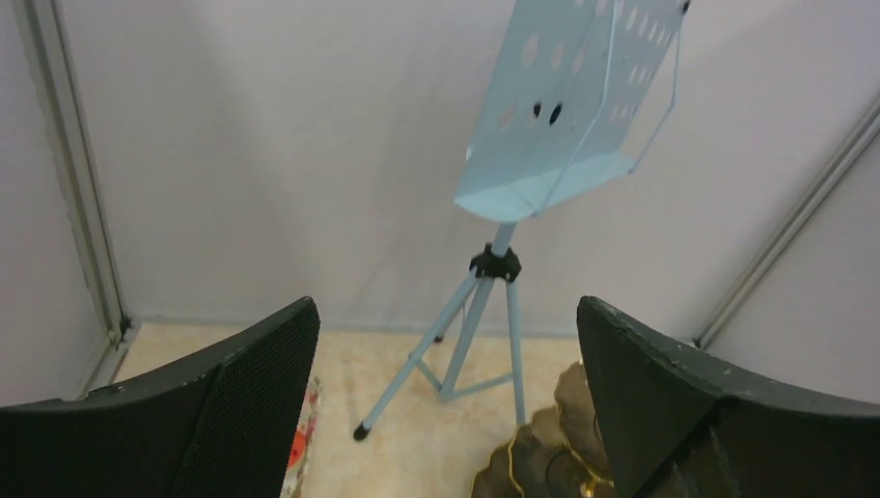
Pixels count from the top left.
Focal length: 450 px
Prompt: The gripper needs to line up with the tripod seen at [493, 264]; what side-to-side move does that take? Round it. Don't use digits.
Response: five centimetres right

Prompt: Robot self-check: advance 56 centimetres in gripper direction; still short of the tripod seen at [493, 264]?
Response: no

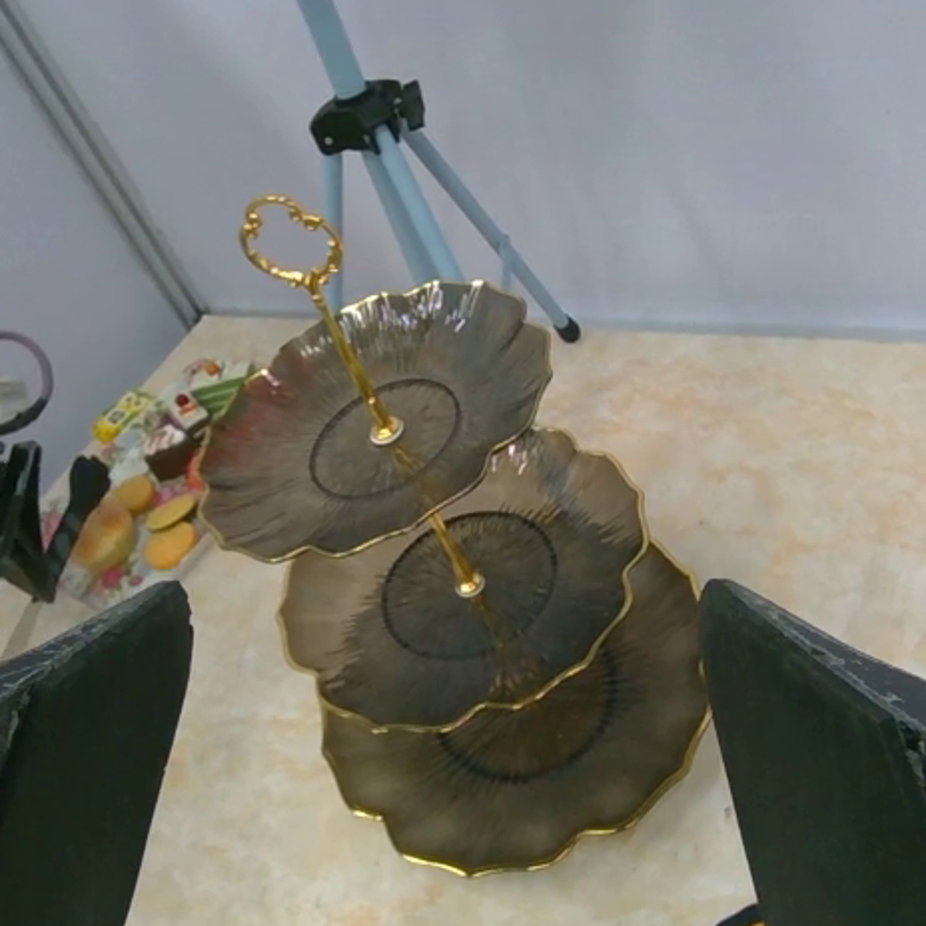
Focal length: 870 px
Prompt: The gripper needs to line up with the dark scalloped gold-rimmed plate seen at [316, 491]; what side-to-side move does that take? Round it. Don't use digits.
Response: six centimetres left

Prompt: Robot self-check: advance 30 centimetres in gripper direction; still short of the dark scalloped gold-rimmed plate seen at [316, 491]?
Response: no

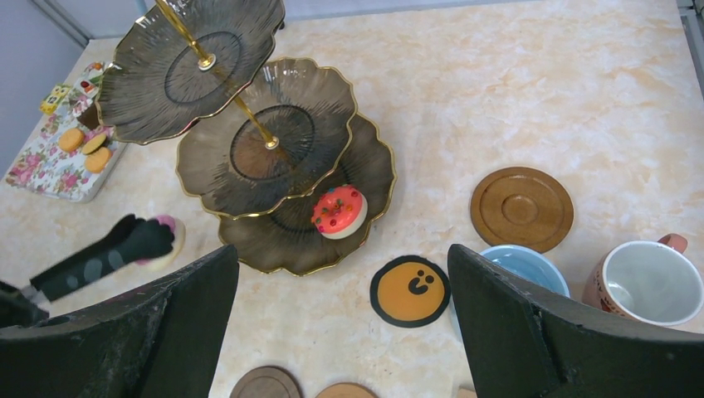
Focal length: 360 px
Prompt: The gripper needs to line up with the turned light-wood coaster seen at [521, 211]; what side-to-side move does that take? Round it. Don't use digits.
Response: twenty centimetres right

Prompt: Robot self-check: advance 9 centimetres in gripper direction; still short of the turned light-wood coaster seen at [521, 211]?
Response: yes

